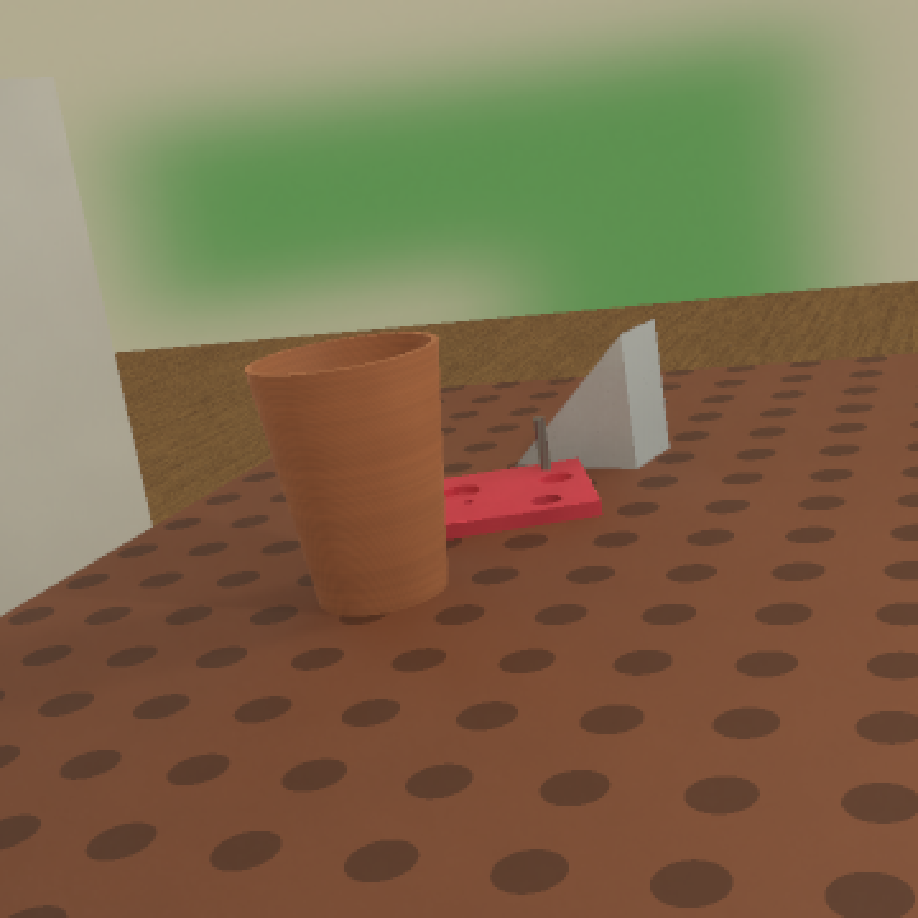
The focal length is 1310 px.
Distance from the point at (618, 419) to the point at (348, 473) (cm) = 23
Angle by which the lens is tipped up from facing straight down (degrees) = 76
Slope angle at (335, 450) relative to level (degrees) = 83
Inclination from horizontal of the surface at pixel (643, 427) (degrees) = 89
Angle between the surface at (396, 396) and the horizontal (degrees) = 83
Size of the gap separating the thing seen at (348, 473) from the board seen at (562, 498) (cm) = 3
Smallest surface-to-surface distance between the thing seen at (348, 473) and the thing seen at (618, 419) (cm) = 16
